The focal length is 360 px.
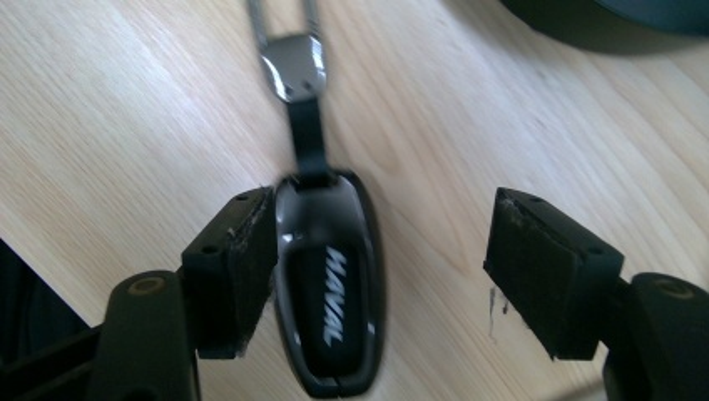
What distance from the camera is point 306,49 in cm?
11.5

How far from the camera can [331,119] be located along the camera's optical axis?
0.13 m

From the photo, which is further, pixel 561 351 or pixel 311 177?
pixel 311 177

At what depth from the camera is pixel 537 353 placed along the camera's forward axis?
0.489 ft

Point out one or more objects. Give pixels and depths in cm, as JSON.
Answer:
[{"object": "black key fob", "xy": [331, 293], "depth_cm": 12.2}]

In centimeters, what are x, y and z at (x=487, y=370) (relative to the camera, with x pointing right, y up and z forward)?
(5.5, -7.1, 15.0)

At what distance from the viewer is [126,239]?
13.7 centimetres

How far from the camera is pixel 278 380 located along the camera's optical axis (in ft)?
0.48

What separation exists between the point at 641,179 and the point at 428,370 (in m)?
0.11

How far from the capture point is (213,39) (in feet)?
0.41

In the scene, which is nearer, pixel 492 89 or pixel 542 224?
pixel 542 224

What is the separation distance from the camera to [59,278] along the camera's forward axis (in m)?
0.14

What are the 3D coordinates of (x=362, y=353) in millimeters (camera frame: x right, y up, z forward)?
(3, -54, 128)

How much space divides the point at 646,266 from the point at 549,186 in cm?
5.3

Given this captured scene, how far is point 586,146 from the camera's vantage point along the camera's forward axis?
0.433 feet

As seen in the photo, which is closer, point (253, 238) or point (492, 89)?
point (253, 238)
